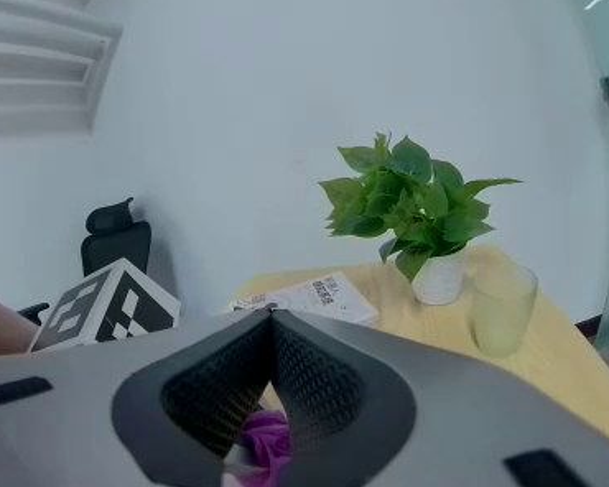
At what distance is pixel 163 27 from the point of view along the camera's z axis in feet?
2.525

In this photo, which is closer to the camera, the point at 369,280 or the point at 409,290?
the point at 409,290

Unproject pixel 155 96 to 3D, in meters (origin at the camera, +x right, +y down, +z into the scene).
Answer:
(-0.709, -0.682, 0.917)

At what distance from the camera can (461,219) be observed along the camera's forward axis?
1.079ft

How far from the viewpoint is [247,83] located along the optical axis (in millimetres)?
784

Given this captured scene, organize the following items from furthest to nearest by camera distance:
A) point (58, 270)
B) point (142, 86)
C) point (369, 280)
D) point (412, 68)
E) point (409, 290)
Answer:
point (58, 270)
point (142, 86)
point (412, 68)
point (369, 280)
point (409, 290)

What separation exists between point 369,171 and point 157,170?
3.733 ft

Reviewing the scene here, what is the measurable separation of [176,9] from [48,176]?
1186mm

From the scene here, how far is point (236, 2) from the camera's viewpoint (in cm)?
66.0

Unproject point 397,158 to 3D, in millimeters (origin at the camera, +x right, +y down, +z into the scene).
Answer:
(133, -115, 326)

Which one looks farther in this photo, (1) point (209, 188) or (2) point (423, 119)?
(1) point (209, 188)

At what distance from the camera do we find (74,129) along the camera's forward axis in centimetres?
107.1

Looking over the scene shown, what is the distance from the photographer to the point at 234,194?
976 mm

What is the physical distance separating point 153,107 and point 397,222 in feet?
3.945

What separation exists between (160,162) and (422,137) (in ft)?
3.718

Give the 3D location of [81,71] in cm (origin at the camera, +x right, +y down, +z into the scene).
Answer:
(-146.4, -106.7, 99.2)

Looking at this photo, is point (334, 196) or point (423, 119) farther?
point (423, 119)

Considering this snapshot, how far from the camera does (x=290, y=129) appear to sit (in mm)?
810

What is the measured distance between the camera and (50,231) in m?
1.008

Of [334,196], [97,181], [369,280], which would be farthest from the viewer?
[97,181]

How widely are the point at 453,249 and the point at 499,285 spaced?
0.095 meters

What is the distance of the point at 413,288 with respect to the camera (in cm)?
41.4

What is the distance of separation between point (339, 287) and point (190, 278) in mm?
998
